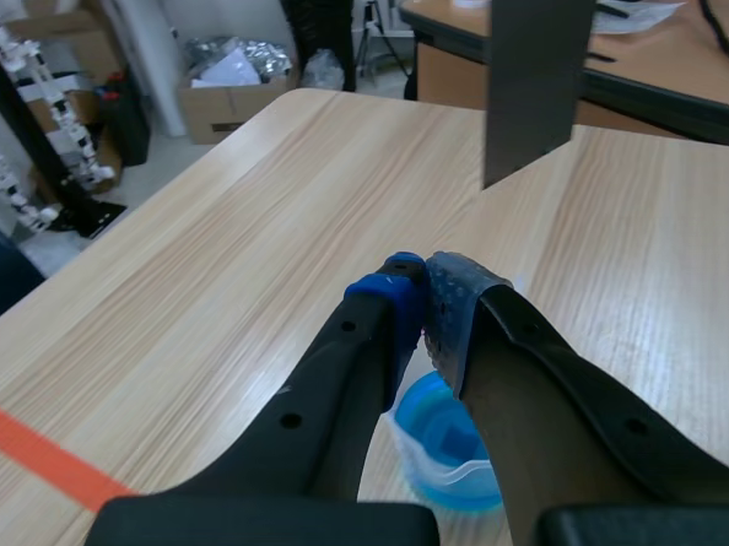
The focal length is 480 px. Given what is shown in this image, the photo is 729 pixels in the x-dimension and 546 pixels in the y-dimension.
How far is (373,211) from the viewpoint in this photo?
0.471 metres

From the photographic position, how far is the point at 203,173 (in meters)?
0.552

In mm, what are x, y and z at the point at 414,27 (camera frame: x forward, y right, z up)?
(886, 92, 451)

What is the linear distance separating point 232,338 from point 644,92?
0.555 m

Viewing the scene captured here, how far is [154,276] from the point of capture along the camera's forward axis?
1.417 feet

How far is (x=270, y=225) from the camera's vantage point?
47.1cm

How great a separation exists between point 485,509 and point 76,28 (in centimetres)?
245.5

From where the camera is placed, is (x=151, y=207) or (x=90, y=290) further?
(x=151, y=207)

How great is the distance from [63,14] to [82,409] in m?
2.253

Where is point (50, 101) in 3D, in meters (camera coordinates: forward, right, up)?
(1.669, -1.067, 0.586)

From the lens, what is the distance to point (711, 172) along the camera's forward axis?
0.464m

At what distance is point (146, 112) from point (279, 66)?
711 mm

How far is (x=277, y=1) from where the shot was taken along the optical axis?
232.1cm

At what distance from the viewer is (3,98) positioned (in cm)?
148.7

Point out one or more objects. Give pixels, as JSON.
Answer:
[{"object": "beaker", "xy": [442, 447]}]

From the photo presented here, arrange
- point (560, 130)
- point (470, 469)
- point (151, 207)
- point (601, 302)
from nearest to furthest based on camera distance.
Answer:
point (560, 130) → point (470, 469) → point (601, 302) → point (151, 207)

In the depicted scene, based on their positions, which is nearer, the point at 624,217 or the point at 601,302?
the point at 601,302

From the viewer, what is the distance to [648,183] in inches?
18.14
